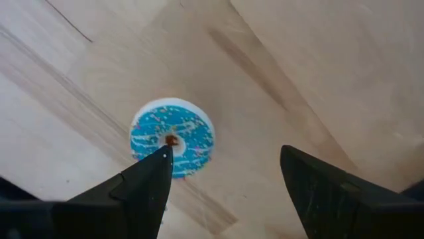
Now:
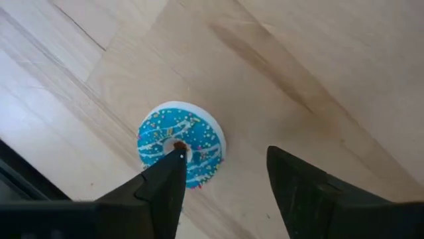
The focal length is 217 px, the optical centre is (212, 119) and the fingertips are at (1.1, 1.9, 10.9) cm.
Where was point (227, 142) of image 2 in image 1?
[217, 139]
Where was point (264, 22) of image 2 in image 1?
[258, 33]
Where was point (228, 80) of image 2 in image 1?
[220, 81]
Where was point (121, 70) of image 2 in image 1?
[110, 64]
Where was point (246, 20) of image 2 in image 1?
[241, 29]
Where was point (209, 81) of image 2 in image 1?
[202, 81]
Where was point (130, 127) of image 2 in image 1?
[116, 122]
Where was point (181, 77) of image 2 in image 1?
[175, 75]
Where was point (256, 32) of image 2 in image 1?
[250, 41]
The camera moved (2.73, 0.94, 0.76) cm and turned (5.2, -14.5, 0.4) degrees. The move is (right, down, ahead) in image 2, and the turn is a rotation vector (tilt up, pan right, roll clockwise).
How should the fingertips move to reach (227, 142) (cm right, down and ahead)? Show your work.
In image 1: (217, 139)
Lens distortion: small
Corrected for the turn = (217, 139) rotated by (-5.2, 14.5, -0.4) degrees = (274, 160)
Shift in x = 274 - 227 = 47 px
Pixels from centre = 274 - 212 = 62 px
Depth = (focal length * move right - pixels from centre * move ahead) / shift = (217 * 2.73 - 62 * 0.76) / 47 = (592.41 - 47.12) / 47 = 545.29 / 47 = 11.6 cm
Right of the camera = (x - centre x) * depth / focal length = (227 - 212) * 11.6 / 217 = 0.8 cm
Down from the camera = (y - centre y) * depth / focal length = (142 - 119) * 11.6 / 217 = 1.2 cm
Offset = (right, down, depth) - fingertips = (0.8, 1.2, 11.6) - (1.1, 1.9, 10.9) = (-0.3, -0.7, 0.7) cm
Would the fingertips close on that exact spot? maybe
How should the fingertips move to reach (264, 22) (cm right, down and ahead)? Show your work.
In image 1: (258, 33)
Lens distortion: small
Corrected for the turn = (258, 33) rotated by (-5.2, 14.5, -0.4) degrees = (317, 48)
Shift in x = 317 - 264 = 53 px
Pixels from centre = 317 - 212 = 105 px
Depth = (focal length * move right - pixels from centre * move ahead) / shift = (217 * 2.73 - 105 * 0.76) / 53 = (592.41 - 79.8) / 53 = 512.61 / 53 = 9.7 cm
Right of the camera = (x - centre x) * depth / focal length = (264 - 212) * 9.7 / 217 = 2.3 cm
Down from the camera = (y - centre y) * depth / focal length = (22 - 119) * 9.7 / 217 = -4.3 cm
Offset = (right, down, depth) - fingertips = (2.3, -4.3, 9.7) - (1.1, 1.9, 10.9) = (1.2, -6.2, -1.2) cm
Would the fingertips close on that exact spot? no
